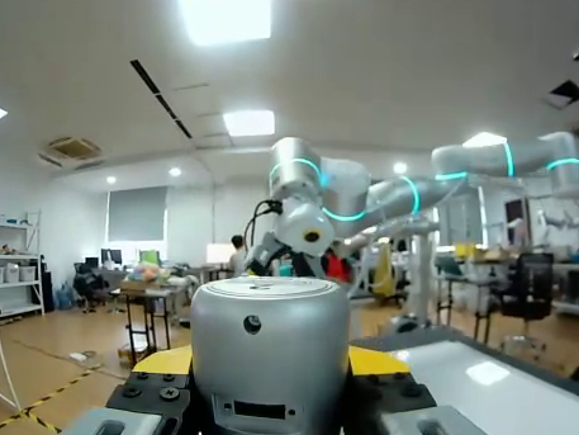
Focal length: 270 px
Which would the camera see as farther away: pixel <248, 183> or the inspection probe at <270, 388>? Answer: pixel <248, 183>
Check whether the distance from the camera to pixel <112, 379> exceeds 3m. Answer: No.
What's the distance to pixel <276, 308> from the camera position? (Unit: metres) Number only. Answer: 0.07
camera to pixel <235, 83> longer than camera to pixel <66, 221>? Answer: No.
